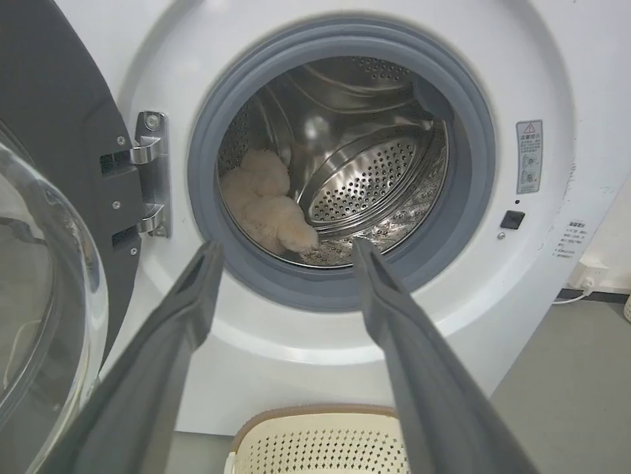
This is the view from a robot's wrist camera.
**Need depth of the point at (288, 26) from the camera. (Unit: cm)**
approx. 28.1 centimetres

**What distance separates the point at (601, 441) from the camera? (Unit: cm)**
approx. 70.0 centimetres

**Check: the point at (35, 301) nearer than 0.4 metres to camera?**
yes

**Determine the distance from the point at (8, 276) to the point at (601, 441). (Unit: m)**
approx. 1.053 metres

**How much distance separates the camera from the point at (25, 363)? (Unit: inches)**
approx. 9.6 inches

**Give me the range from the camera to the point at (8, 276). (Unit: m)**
approx. 0.210 metres

